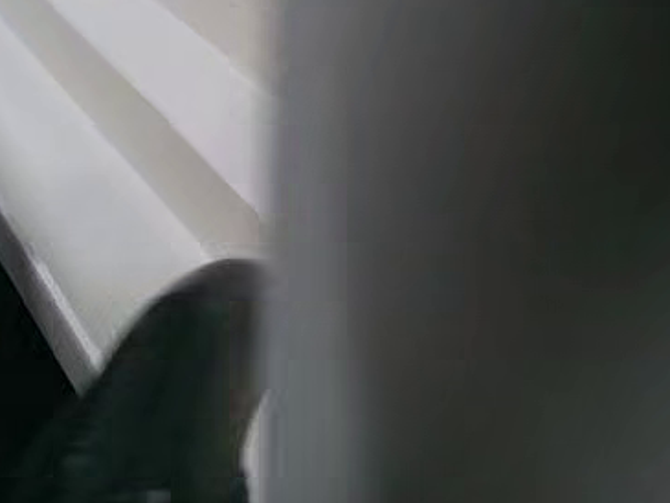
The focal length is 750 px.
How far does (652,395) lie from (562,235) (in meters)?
0.02

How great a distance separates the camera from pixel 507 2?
0.258ft

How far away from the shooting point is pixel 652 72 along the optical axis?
0.08 metres

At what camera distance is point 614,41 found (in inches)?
3.01

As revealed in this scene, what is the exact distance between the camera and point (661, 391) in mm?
80

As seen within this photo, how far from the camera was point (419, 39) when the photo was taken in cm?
8.9

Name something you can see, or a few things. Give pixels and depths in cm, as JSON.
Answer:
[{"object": "blurred white column", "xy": [584, 215], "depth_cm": 7.6}]

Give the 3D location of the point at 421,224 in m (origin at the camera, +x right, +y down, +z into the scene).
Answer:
(0.009, -0.003, 0.077)

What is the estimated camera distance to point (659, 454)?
81mm

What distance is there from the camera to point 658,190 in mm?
75

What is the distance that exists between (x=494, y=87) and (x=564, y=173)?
0.040 ft

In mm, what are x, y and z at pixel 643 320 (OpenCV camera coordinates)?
(33, 7, 78)

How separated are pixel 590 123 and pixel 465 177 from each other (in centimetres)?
1.4

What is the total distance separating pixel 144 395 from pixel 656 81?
60 millimetres

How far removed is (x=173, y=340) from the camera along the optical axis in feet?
0.25
